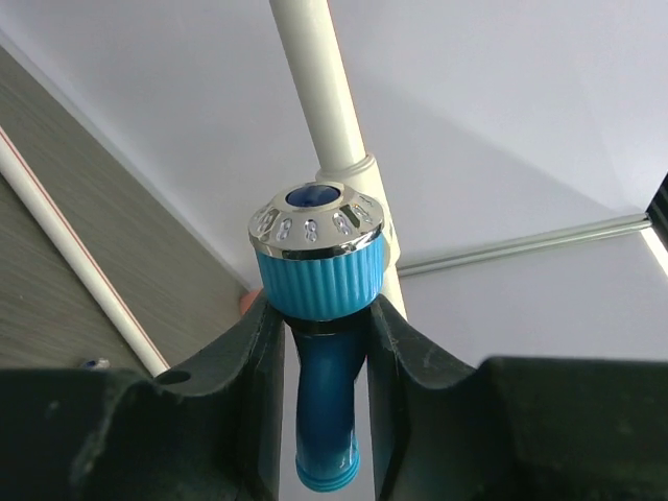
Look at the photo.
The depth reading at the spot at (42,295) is 45 cm.
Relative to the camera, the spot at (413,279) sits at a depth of 102 cm.
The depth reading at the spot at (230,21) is 50 cm.
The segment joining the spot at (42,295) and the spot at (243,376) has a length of 48 cm.
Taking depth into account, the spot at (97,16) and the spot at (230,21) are 16 cm apart.
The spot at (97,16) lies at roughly 49 cm from the camera.
